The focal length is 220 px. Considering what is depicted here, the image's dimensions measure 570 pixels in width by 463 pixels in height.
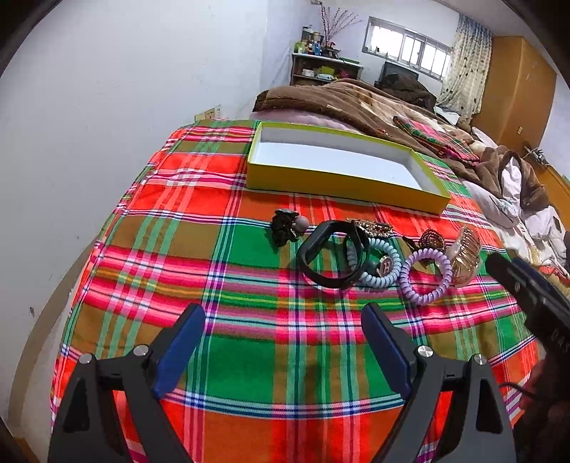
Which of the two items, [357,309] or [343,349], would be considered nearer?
[343,349]

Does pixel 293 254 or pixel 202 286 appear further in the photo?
pixel 293 254

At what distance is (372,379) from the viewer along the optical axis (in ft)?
0.40

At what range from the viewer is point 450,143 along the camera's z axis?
2.266 feet

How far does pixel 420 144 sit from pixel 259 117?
52.1 cm

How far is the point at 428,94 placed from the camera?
1.55 m

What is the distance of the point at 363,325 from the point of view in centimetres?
10.7

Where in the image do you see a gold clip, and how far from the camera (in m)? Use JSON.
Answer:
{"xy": [372, 226], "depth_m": 0.214}

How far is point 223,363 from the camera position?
0.407 ft

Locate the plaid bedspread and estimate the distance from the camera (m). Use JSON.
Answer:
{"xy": [228, 378], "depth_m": 0.118}

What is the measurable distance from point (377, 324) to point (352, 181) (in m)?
0.18

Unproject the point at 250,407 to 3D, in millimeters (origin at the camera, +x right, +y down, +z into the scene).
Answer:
(-19, 101, 108)

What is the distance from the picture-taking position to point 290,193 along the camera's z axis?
0.24 metres

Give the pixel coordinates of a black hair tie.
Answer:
(285, 228)

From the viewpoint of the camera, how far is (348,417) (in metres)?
0.10

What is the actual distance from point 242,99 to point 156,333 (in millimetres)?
1655

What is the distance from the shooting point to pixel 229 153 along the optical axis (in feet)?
0.97

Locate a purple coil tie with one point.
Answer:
(426,276)

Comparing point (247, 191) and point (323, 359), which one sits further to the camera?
point (247, 191)

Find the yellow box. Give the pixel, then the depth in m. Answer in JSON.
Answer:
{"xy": [342, 182], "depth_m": 0.230}

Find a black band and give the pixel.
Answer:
[331, 253]

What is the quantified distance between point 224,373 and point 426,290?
0.616ft

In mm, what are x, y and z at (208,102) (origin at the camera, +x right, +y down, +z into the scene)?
(-425, -836, 1035)
